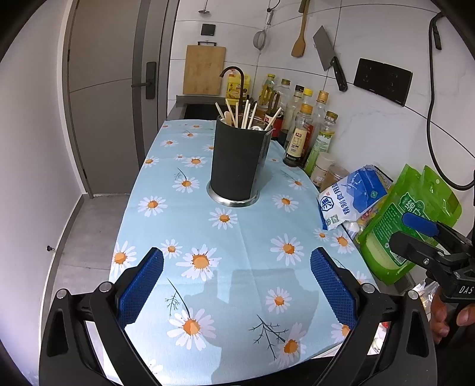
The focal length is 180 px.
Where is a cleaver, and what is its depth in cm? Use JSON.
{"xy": [327, 55], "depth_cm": 40.3}
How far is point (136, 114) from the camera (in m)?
1.097
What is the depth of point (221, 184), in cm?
36.2
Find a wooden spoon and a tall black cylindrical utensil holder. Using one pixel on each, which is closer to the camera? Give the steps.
Wooden spoon: at (299, 47), depth ~ 53.4 cm
Tall black cylindrical utensil holder: at (240, 153), depth ~ 30.9 cm
Depths: 30.9 < 53.4
Answer: tall black cylindrical utensil holder
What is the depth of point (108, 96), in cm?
92.9
